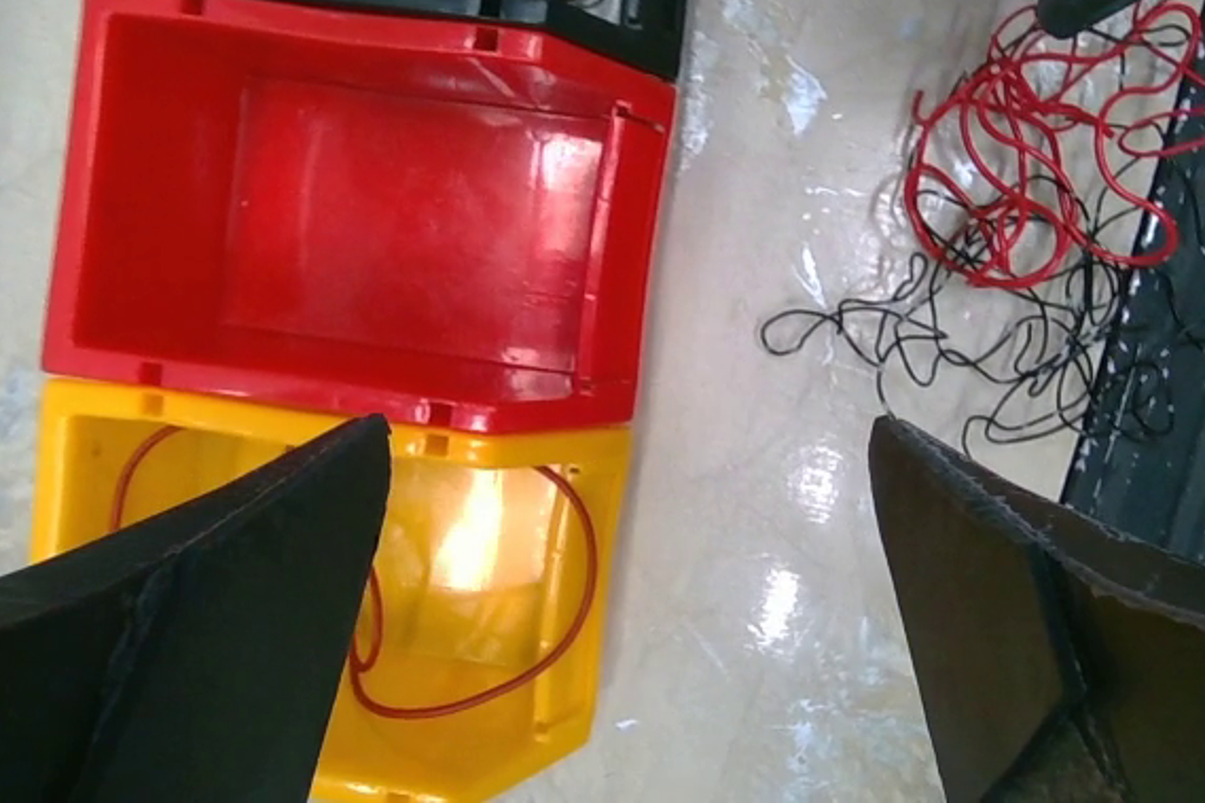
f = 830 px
**Question:** The red tray @ (331,210) narrower than 20 cm? Yes or no?
**Answer:** Yes

**Question:** Going by the picture alone, is the yellow bin @ (481,558) up or down from the red tray @ (331,210)? One word.
**Answer:** Down

